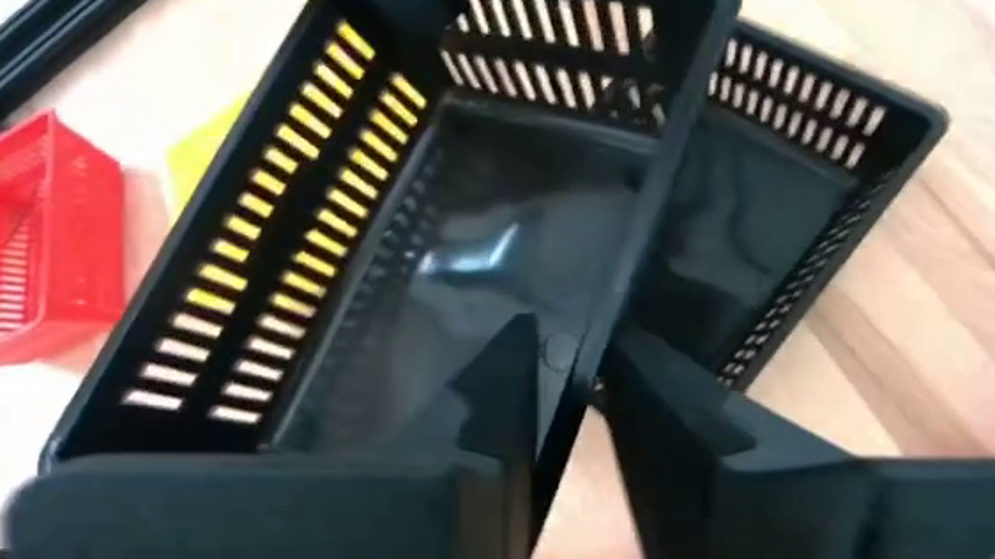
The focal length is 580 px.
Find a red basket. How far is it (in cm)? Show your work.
Pixel: (23, 289)
Edges: (37, 115), (37, 358)
Apparent span = 358 − 115 = 243 px
Real span ≈ 16.0 cm
Distance from the camera = focal length × real span / apparent span = 580 × 16.0 / 243 = 38.2 cm
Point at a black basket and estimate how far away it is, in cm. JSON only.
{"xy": [812, 145], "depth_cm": 24.8}
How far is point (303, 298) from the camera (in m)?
0.161
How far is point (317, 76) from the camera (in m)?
0.147
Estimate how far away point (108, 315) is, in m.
0.365
